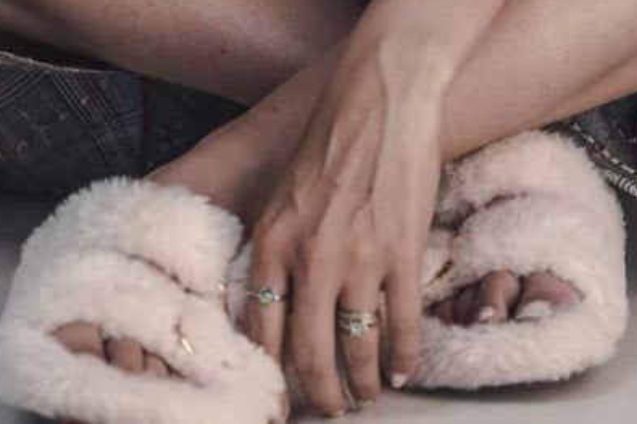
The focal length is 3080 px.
Question: With the gripper opened to 0.06m, will the fluffy slipper near (524, 239) fit between the fingers?
Answer: no

Question: Need depth of the fluffy slipper near (524, 239) from the camera. Round it.
Answer: 1.6m

